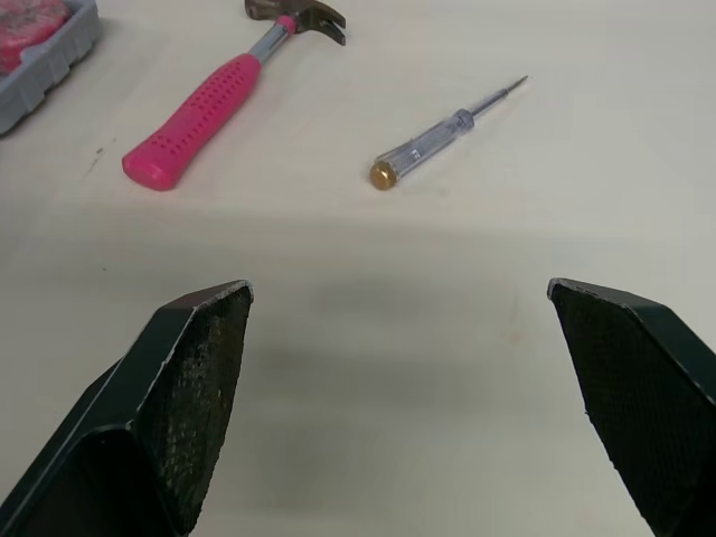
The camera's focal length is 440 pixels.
How far from the hammer at pixel (206, 106) is the point at (603, 354)? [cm] Use a full sentence.
Answer:
The vector from the point at (603, 354) to the hammer at pixel (206, 106) has a length of 21.1 cm.
Can you see whether the hammer at pixel (206, 106) or the point at (180, 370) is farther from the camera? Use a full sentence.
Answer:
In this photo, of the hammer at pixel (206, 106) and the point at (180, 370), the more distant one is the hammer at pixel (206, 106).
distance the point at (180, 370) and the point at (31, 99)
[cm] Use a full sentence.
Answer:
The Euclidean distance from the point at (180, 370) to the point at (31, 99) measures 22.9 cm.
Tell me how far it is between the point at (94, 112) and the point at (369, 156). [cm] Use a full sentence.
Answer:
In the real scene, the point at (94, 112) and the point at (369, 156) are separated by 14.8 cm, point to point.
Please give distance of the point at (384, 201) from the point at (316, 47). [cm] Use a full sentence.
Answer:
The distance separating the point at (384, 201) and the point at (316, 47) is roughly 13.9 cm.
I'd like the distance from the camera to the point at (31, 99). [cm] Use a full sentence.
Answer:
Measured from the camera, the point at (31, 99) is 21.7 cm away.
Answer this for the image: the point at (316, 47) closer to the camera than the point at (94, 112)? Reply YES or NO.
Answer:
NO
From where this photo was taken, how far away is the point at (603, 354)? [cm] Use a full sentence.
Answer:
The point at (603, 354) has a depth from the camera of 8.0 cm.
